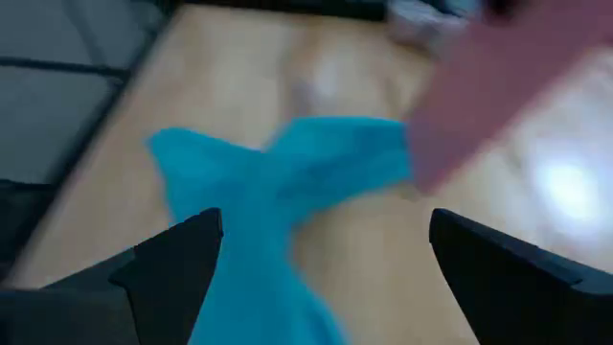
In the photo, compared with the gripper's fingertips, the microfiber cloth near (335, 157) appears higher.
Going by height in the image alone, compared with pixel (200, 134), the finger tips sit lower.
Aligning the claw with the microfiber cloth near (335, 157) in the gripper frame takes 0.016 m right and 0.033 m down.
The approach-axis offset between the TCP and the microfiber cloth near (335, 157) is 0.181 m.
